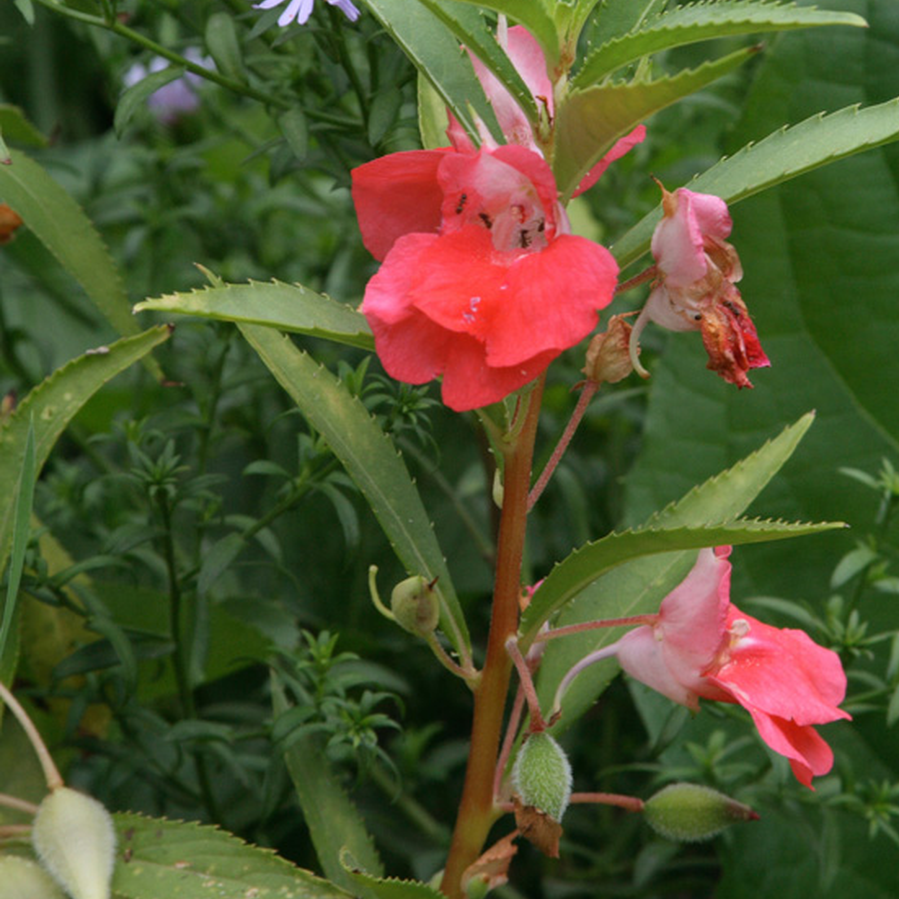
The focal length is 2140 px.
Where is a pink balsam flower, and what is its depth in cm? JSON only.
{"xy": [739, 664], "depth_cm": 31.4}
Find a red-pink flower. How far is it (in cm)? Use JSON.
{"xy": [473, 268], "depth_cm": 29.3}
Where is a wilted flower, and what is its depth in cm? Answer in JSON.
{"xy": [700, 284], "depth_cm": 29.7}
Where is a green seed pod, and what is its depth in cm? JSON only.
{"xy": [77, 849], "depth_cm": 30.7}
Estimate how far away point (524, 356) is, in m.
0.277
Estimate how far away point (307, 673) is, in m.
0.365
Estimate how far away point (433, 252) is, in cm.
29.3
